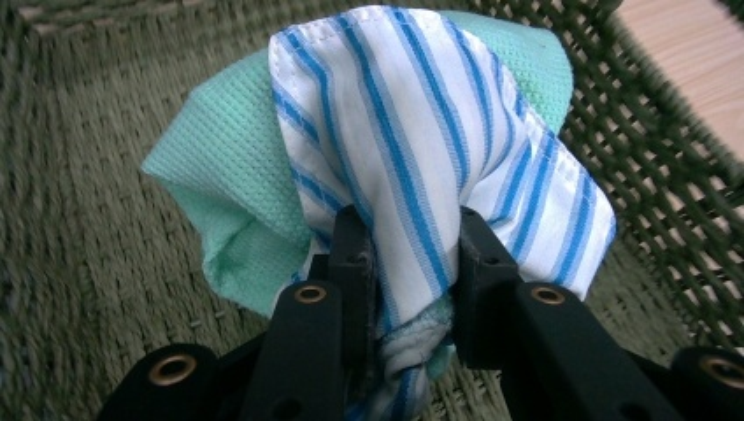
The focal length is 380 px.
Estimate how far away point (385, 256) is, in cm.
8.7
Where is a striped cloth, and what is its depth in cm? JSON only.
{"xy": [416, 135], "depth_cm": 8.6}
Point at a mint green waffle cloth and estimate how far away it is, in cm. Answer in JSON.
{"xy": [218, 162], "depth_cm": 10.2}
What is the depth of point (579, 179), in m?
0.11
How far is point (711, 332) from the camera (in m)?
0.17
